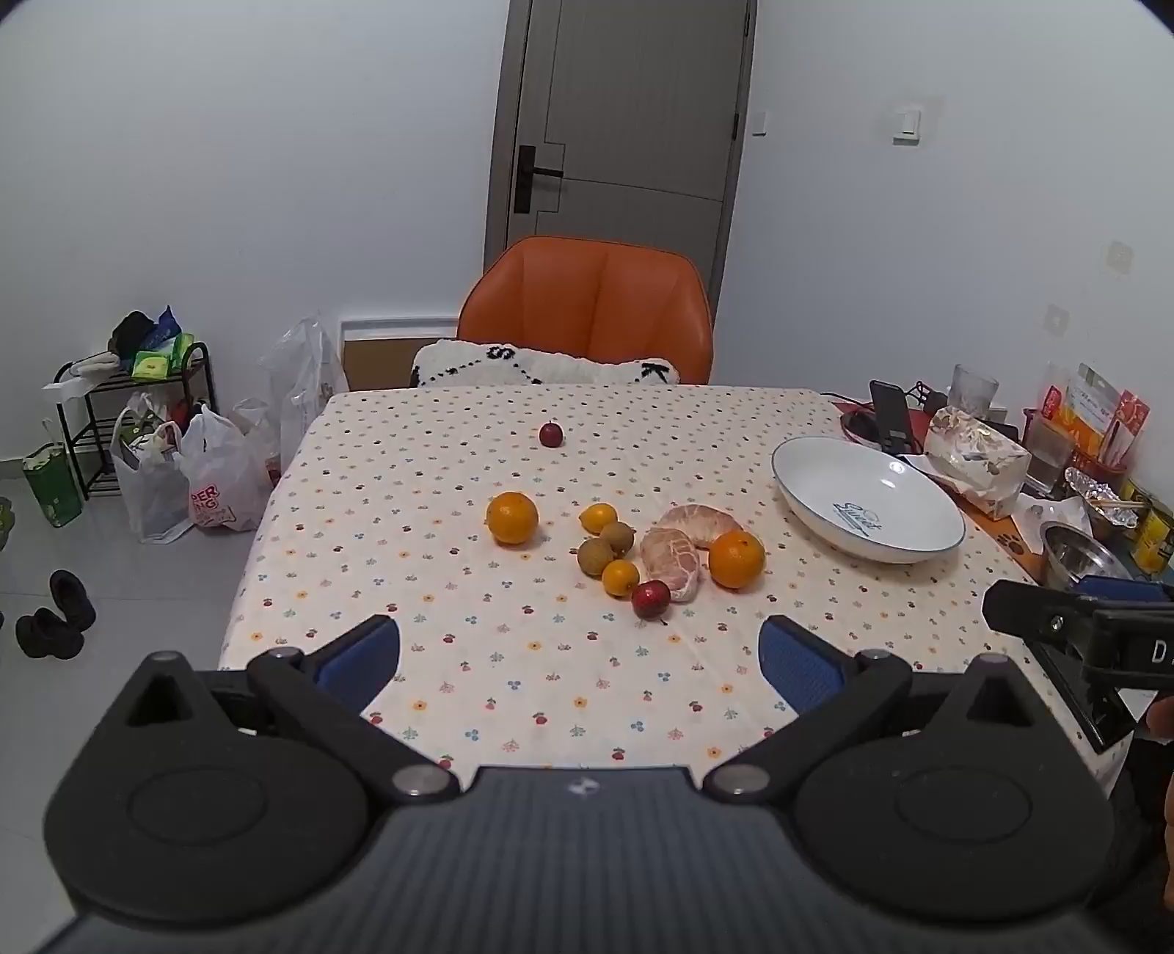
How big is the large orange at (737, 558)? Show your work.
Actual size ~ 4.1 cm
Opposite edges: (737, 530), (737, 588)
Apparent size = 588 - 530 = 58 px
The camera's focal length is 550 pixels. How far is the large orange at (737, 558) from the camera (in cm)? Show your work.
Depth = focal length * actual size / apparent size = 550 * 4.1 / 58 = 38.9 cm
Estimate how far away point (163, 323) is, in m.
1.352
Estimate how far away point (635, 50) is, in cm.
138.2
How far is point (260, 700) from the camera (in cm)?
8.0
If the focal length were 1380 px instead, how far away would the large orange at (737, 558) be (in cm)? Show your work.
Depth = focal length * actual size / apparent size = 1380 * 4.1 / 58 = 97.6 cm
